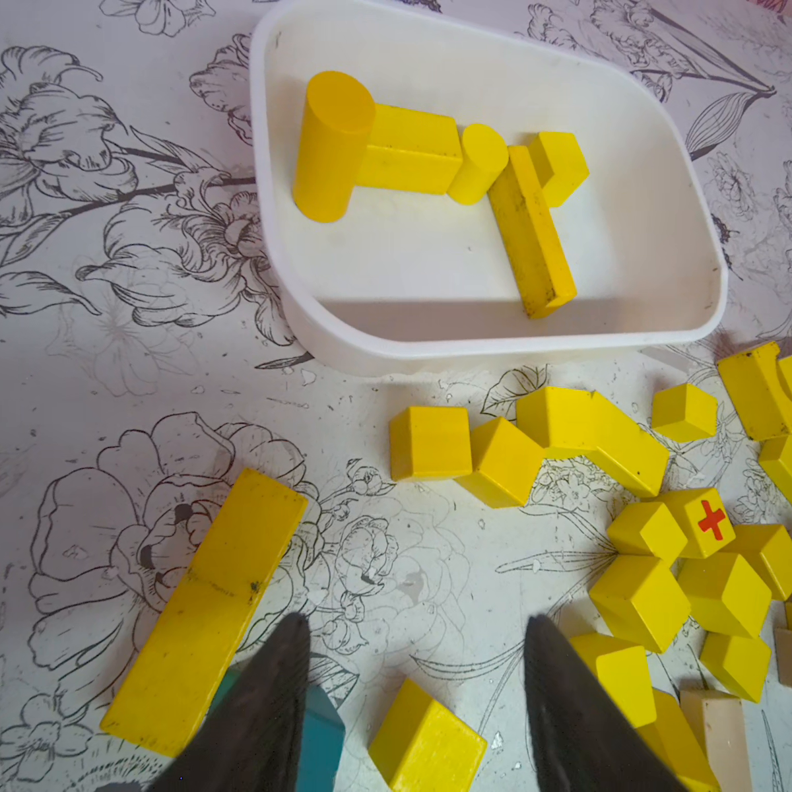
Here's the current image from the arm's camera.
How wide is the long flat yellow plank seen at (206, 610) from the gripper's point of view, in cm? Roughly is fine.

3 cm wide.

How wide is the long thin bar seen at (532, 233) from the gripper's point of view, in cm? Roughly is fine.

3 cm wide.

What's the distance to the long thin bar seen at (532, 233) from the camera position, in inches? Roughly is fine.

That's 10 in.

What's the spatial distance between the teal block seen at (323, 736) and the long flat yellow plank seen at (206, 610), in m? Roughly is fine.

0.06 m

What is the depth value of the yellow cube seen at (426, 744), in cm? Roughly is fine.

About 17 cm.

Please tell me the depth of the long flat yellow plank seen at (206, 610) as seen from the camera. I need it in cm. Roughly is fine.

Around 16 cm.

